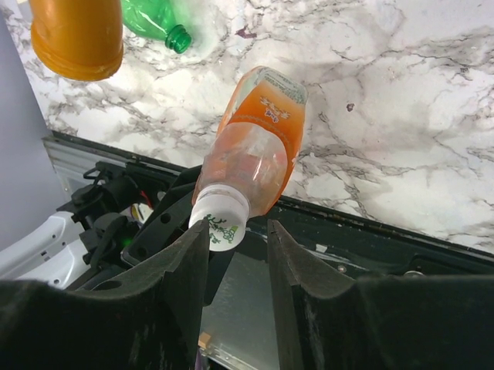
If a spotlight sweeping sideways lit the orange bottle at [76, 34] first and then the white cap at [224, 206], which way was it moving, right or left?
right
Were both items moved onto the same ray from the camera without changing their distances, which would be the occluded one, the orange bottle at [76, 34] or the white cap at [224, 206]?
the white cap
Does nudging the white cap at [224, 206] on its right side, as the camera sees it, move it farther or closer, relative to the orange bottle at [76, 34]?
closer
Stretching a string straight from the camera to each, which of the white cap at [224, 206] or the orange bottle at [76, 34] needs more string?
the white cap
